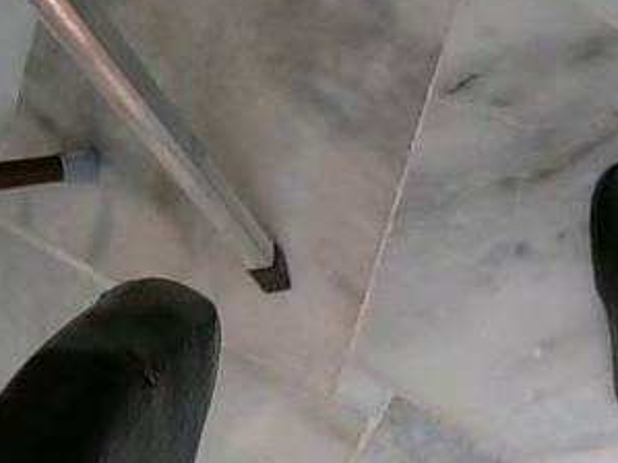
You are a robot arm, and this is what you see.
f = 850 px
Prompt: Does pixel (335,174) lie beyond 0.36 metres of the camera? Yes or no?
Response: yes

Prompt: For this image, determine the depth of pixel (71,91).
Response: 0.699 metres

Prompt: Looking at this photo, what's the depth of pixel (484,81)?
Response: 0.614 metres

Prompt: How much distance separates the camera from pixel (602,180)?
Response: 0.595 metres

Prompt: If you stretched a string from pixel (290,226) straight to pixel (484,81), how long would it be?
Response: 0.183 metres

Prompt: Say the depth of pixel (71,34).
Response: 0.428 metres

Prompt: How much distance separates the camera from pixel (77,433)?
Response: 0.071 metres

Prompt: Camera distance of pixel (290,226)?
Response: 0.659 metres

